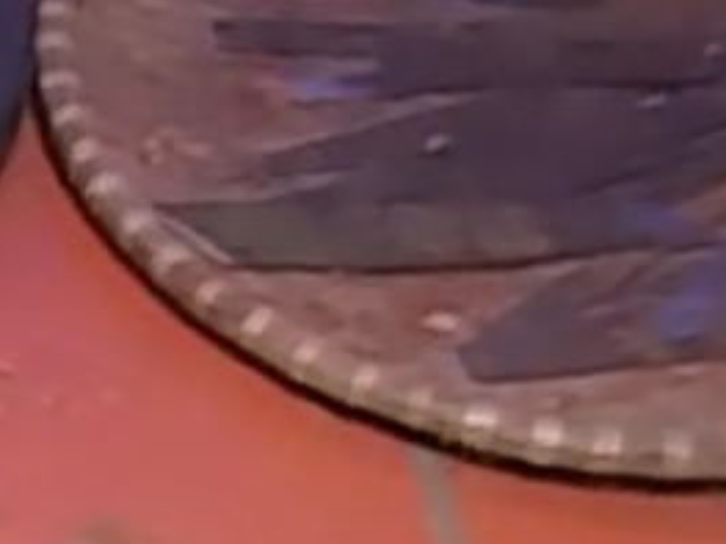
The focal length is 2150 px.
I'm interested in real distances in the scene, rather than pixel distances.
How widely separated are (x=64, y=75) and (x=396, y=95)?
116 mm

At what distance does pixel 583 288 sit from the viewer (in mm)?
674

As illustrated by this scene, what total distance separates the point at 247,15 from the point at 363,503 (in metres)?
0.213

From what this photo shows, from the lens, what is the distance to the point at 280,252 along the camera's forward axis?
2.158ft

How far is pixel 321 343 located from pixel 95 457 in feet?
0.236

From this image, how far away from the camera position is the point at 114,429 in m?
0.611

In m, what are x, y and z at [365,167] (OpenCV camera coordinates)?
(0.001, -0.033, 0.692)

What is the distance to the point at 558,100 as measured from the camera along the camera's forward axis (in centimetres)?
73.1

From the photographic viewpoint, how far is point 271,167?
2.261 feet

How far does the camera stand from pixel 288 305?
0.643m

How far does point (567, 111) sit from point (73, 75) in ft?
0.551

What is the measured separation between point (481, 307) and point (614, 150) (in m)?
0.085

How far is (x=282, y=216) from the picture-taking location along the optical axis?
0.670 meters

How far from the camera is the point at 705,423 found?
615mm

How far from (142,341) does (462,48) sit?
18.2 cm

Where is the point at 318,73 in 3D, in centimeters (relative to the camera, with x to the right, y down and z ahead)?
(-1.5, -6.6, 72.3)

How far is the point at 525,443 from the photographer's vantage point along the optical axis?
0.604 meters

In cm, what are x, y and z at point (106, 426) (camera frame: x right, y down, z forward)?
(-7.3, 4.4, 61.1)
